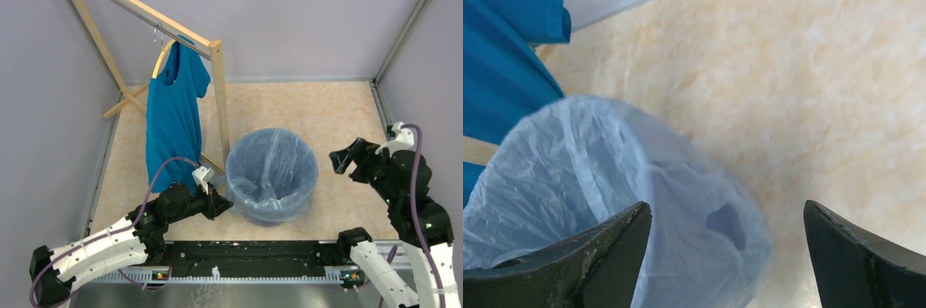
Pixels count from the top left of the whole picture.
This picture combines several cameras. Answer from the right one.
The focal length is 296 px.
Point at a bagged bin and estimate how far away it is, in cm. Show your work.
Position in the image: (581, 177)
Edge pixels: (484, 170), (768, 259)
Apparent size = sqrt((768 - 484)**2 + (259 - 170)**2) = 298 px
Actual size ~ 30.8 cm
Depth = focal length * actual size / apparent size = 296 * 30.8 / 298 = 30.6 cm
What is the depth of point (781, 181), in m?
0.453
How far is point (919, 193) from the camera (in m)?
0.373
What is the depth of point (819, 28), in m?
0.494
